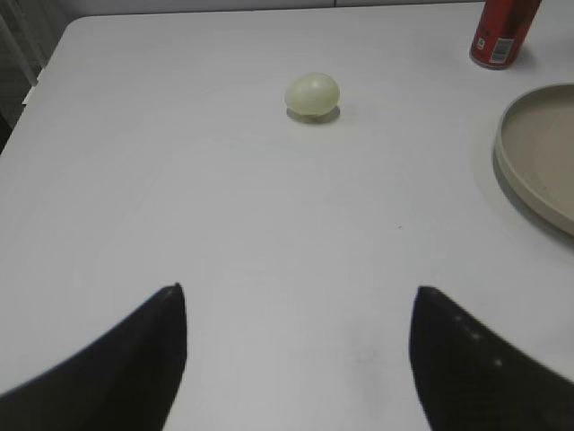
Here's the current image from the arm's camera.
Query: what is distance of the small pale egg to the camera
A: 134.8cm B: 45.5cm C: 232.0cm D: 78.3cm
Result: B: 45.5cm
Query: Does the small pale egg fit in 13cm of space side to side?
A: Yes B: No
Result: A: Yes
